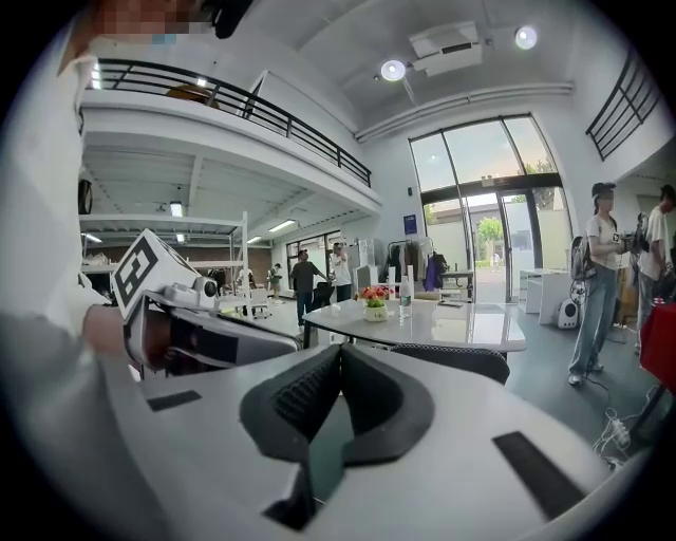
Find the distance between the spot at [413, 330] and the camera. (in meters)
Roughly 0.66 metres.
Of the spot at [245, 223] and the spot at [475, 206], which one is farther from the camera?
The spot at [475, 206].
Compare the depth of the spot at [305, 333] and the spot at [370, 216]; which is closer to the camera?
The spot at [305, 333].
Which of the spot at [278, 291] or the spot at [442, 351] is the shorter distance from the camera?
The spot at [442, 351].
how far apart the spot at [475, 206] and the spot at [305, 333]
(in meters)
Roughly 4.24 metres.
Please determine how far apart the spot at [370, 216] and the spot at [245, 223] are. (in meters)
Roughly 3.46 metres.
